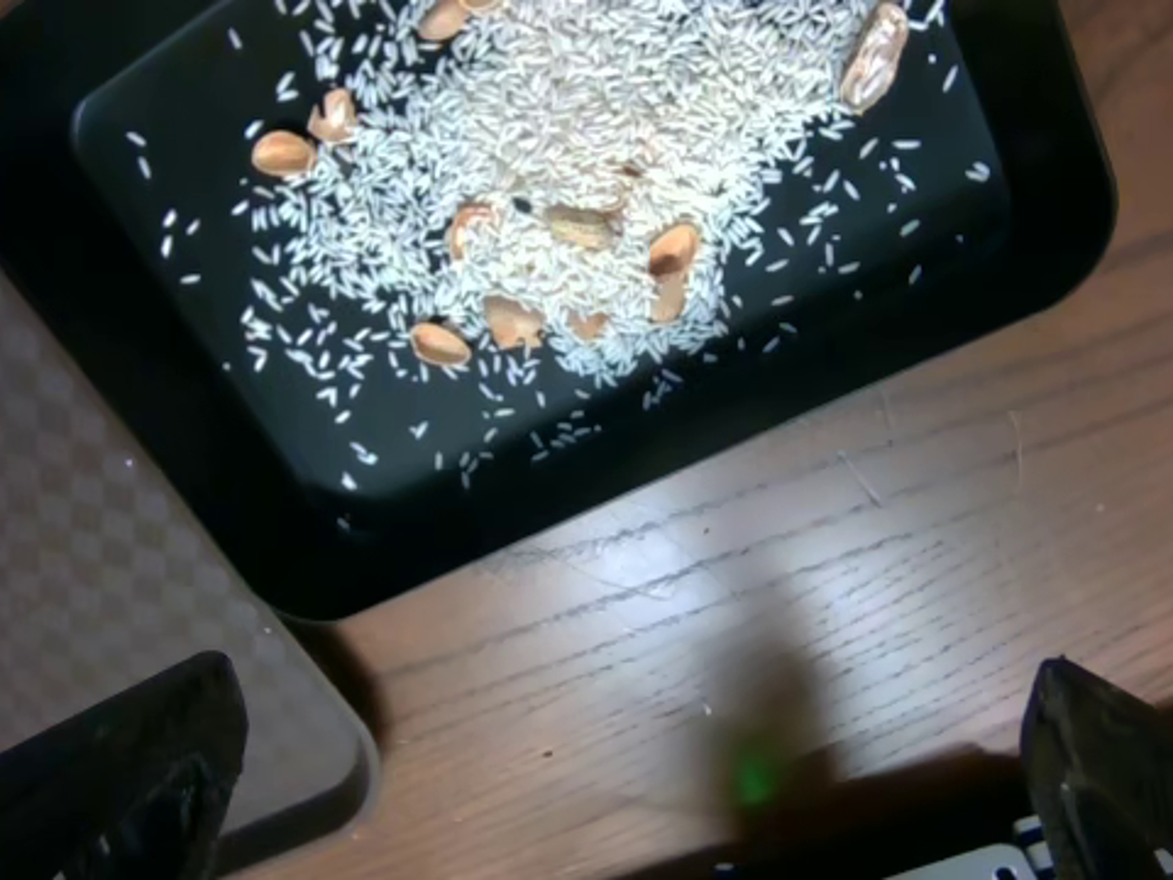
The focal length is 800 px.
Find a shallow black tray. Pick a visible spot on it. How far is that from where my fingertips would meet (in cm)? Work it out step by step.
Where the fingertips would meet: pixel (621, 727), depth: about 9.5 cm
Shallow black tray: pixel (1032, 233), depth: about 22.2 cm
Forward = object depth - fingertip depth = 22.2 - 9.5 = 12.7 cm
Right of the fingertips: about 11.6 cm
Down from the fingertips: about -9.2 cm
Distance = sqrt(forward^2 + right^2 + down^2) = sqrt(12.7^2 + 11.6^2 + (-9.2)^2) = 19.5 cm
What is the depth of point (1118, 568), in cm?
26.9
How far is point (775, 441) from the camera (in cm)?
26.4
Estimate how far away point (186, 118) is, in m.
0.240
